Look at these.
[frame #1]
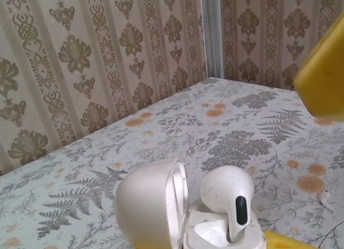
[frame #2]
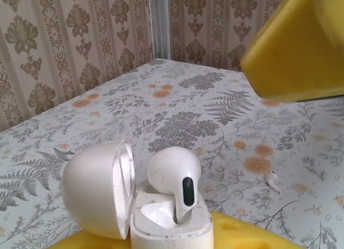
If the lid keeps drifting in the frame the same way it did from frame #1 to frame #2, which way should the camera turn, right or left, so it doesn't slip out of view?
left
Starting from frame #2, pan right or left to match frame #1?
left
